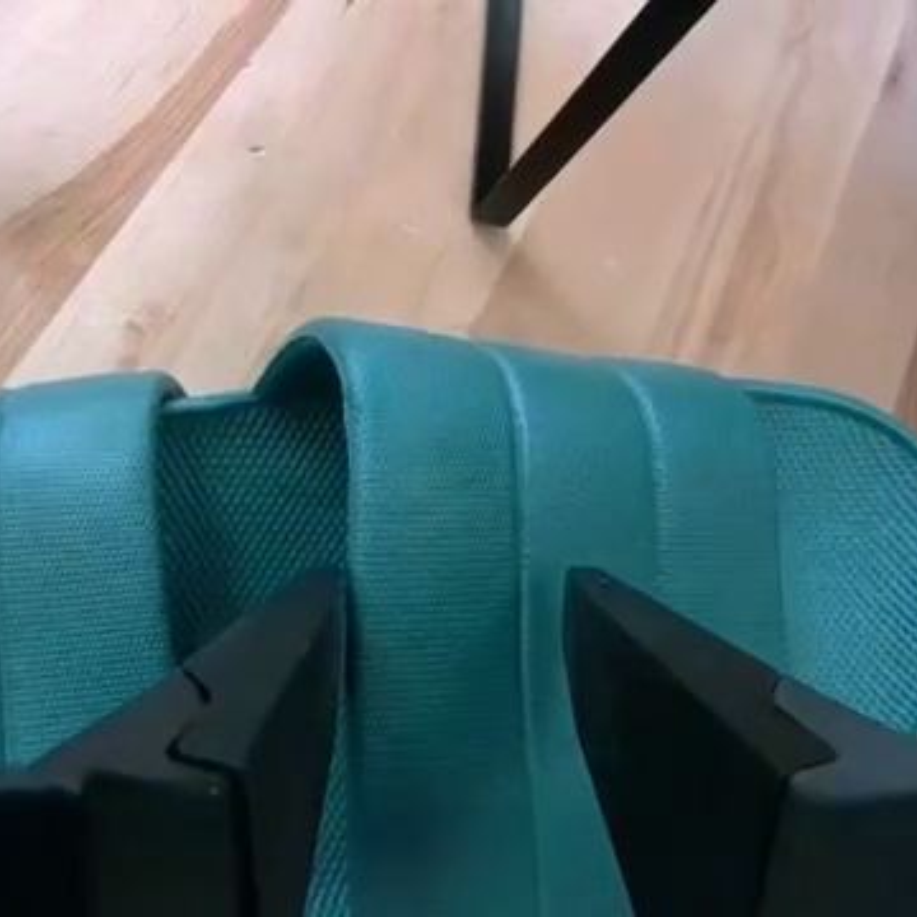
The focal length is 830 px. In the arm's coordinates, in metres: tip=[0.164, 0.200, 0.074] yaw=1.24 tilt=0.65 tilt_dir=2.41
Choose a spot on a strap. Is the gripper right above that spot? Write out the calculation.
Strap: pixel (449, 727)
Spot straight below the gripper: (467, 609)
Offset right in the picture: about -0.002 m
Offset up in the picture: about -0.015 m
Picture right, in the arm's axes = (cos(yaw), sin(yaw)) = (cos(1.24), sin(1.24)) = (0.325, 0.946)
Picture up, in the arm's axes = (-sin(yaw), cos(yaw)) = (-0.946, 0.325)
Move = offset right * picture right + offset up * picture up = -0.002 * (0.325, 0.946) + (-0.015) * (-0.946, 0.325) = (0.014, -0.007) m
Goal = tip + move = (0.164, 0.200) + (0.014, -0.007) = (0.178, 0.193) m
Length of the move = sqrt(0.014^2 + (-0.007)^2) = 0.016 m
Lined up (within 0.02 m)? 0.016 < 0.02, so yes
